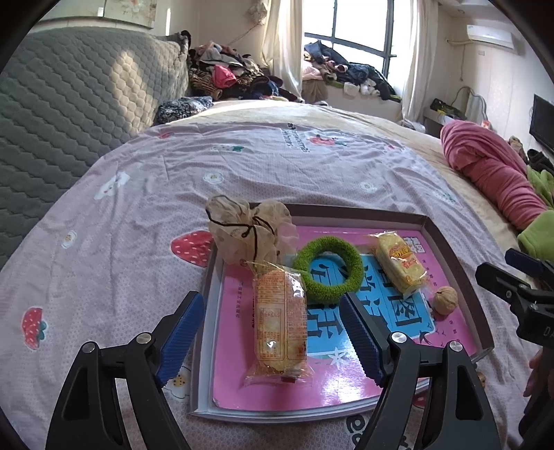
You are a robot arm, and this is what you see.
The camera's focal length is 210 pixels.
Based on this photo, what's the distance between the orange snack packet seen at column 281, row 324 and pixel column 286, row 372? Report lengths in mm. Answer in a sentence. The orange snack packet seen at column 281, row 324 and pixel column 286, row 372 are 38 millimeters apart.
the yellow rice-cake packet seen at column 401, row 267 vs pixel column 330, row 64, which is further away
Answer in a sentence. Of the yellow rice-cake packet seen at column 401, row 267 and pixel column 330, row 64, the more remote from the camera is pixel column 330, row 64.
Which of the pink strawberry-print sheet seen at column 242, row 163 and the orange snack packet seen at column 281, row 324 is at the greater distance from the camera? Answer in a sentence. Of the two, the pink strawberry-print sheet seen at column 242, row 163 and the orange snack packet seen at column 281, row 324, the farther is the pink strawberry-print sheet.
